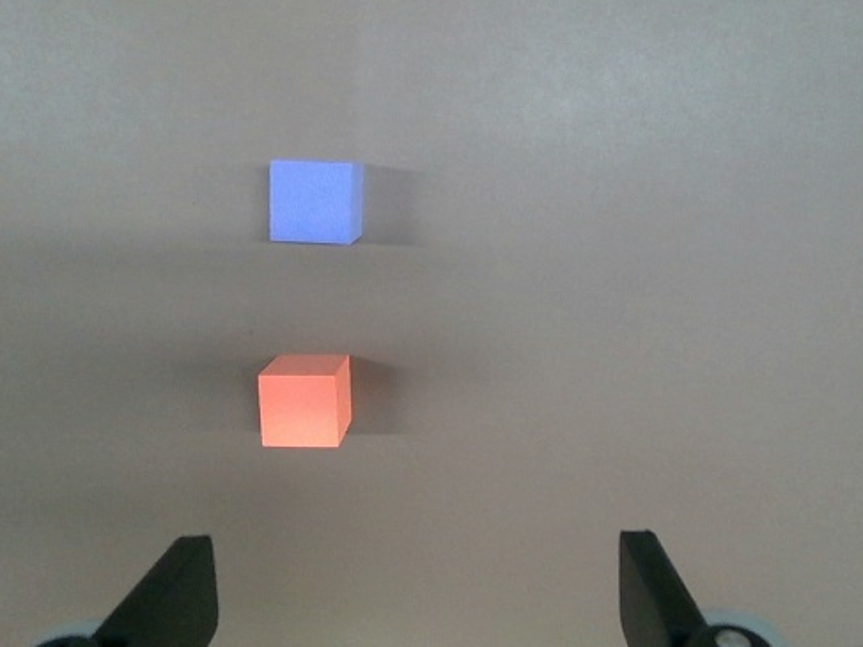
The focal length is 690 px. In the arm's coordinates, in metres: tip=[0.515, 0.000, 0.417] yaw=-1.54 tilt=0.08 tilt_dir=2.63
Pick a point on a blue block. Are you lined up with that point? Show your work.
Blue block: pixel (314, 195)
Going straight down, the gripper lands at: (467, 272)
Gap right in the image ≈ -0.111 m
Gap up in the image ≈ 0.067 m
Image right, in the arm's axes = (cos(yaw), sin(yaw)) = (cos(-1.54), sin(-1.54)) = (0.031, -1.000)
Image up, in the arm's axes = (-sin(yaw), cos(yaw)) = (1.000, 0.031)
Move = gap right · image right + gap up · image up = -0.111 · (0.031, -1.000) + 0.067 · (1.000, 0.031) = (0.064, 0.113) m
Goal = tip + move = (0.515, 0.000) + (0.064, 0.113) = (0.579, 0.113) m
Distance to move = √(0.064² + 0.113²) = 0.130 m
Lined up (within 0.02 m)? 0.130 ≥ 0.02, so no
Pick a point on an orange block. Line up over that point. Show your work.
Orange block: pixel (303, 389)
Going straight down, the gripper lands at: (467, 272)
Gap right in the image ≈ -0.129 m
Gap up in the image ≈ -0.083 m
Image right, in the arm's axes = (cos(yaw), sin(yaw)) = (cos(-1.54), sin(-1.54)) = (0.031, -1.000)
Image up, in the arm's axes = (-sin(yaw), cos(yaw)) = (1.000, 0.031)
Move = gap right · image right + gap up · image up = -0.129 · (0.031, -1.000) + (-0.083) · (1.000, 0.031) = (-0.087, 0.126) m
Goal = tip + move = (0.515, 0.000) + (-0.087, 0.126) = (0.428, 0.126) m
Distance to move = √((-0.087)² + 0.126²) = 0.153 m
Lined up to begin with (within 0.02 m)? 0.153 ≥ 0.02, so no
